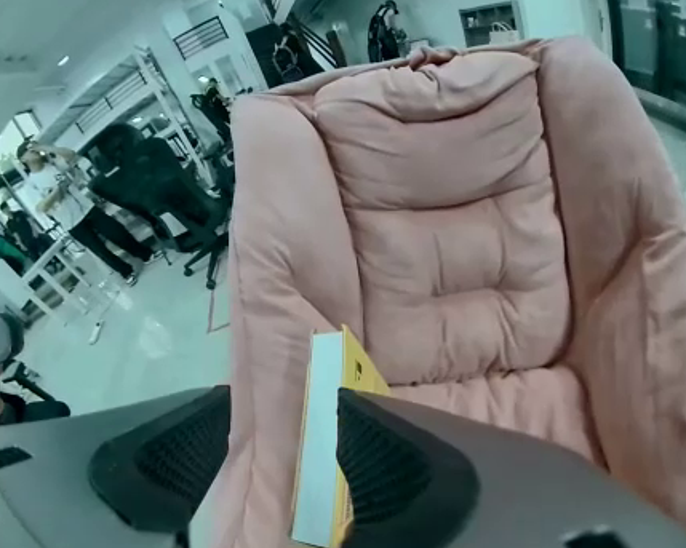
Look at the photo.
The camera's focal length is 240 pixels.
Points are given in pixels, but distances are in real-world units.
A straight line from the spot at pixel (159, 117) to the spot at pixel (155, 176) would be 1.690 m long.
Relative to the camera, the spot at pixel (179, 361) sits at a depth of 1.076 m.
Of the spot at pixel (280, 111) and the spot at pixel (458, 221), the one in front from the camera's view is the spot at pixel (280, 111).
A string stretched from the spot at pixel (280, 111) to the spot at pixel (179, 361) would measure 1.322 m.
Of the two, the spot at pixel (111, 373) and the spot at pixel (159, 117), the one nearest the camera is the spot at pixel (111, 373).
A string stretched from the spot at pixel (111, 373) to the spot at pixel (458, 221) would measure 1.935 m.
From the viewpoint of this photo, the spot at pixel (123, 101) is 1.498 m away.
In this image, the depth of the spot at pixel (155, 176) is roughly 0.839 m.
